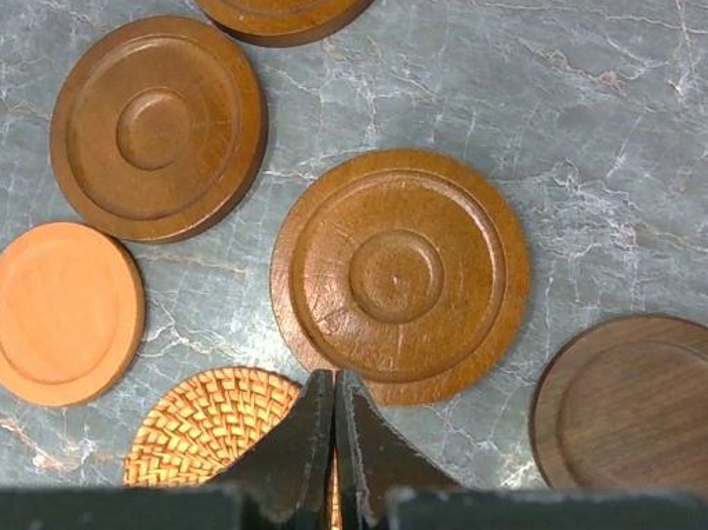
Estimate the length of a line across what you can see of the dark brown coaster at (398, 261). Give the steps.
Physical size ~ 10.8 cm
Edges: (286, 220), (516, 328)
Apparent size = sqrt((516 - 286)**2 + (328 - 220)**2) = 254 px
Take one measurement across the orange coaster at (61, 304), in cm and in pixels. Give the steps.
Physical size ~ 8.8 cm
Edges: (61, 222), (61, 405)
Apparent size = 405 - 222 = 183 px
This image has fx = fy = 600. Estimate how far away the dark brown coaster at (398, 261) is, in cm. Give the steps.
Distance from the camera = focal length * physical size / apparent size = 600 * 10.8 / 254 = 25.5 cm
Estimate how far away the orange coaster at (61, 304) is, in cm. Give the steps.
Distance from the camera = focal length * physical size / apparent size = 600 * 8.8 / 183 = 28.9 cm
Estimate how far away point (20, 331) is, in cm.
29.1
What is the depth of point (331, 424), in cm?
10.6
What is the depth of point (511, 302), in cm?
24.1
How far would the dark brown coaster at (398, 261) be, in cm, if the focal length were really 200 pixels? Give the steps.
Distance from the camera = focal length * physical size / apparent size = 200 * 10.8 / 254 = 8.5 cm
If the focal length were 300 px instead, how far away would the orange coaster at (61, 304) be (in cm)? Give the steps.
Distance from the camera = focal length * physical size / apparent size = 300 * 8.8 / 183 = 14.4 cm
